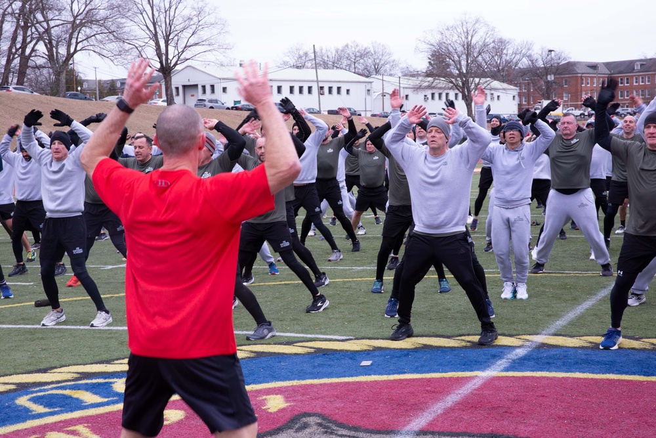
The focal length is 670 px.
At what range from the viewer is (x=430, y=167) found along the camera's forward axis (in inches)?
263

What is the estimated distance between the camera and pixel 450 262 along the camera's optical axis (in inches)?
259

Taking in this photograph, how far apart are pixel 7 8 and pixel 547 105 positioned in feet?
174

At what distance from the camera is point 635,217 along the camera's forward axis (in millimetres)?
6473

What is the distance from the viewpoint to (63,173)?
8172 millimetres

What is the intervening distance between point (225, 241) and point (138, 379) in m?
0.76

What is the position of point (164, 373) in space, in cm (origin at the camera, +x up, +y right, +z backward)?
(-69, -73, -301)

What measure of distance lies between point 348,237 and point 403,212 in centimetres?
623

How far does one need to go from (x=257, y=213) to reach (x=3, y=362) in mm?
4926

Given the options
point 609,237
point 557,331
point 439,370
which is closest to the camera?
point 439,370

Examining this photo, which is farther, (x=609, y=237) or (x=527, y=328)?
(x=609, y=237)

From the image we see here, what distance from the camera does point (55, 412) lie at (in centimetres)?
514

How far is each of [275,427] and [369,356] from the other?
190 centimetres

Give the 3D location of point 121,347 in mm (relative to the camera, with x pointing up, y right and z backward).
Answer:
(-1351, -2186, -7086)

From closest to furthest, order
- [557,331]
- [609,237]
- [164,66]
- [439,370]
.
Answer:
[439,370]
[557,331]
[609,237]
[164,66]

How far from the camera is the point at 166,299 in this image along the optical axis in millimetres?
2992

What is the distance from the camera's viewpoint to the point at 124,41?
57469mm

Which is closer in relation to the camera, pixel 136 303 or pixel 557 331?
pixel 136 303

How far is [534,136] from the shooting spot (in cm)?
1135

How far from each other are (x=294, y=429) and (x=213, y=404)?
6.10ft

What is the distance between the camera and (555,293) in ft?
29.7

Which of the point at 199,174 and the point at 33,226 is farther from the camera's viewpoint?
the point at 33,226

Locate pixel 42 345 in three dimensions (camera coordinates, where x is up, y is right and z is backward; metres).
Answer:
(-1.37, -3.11, -7.30)
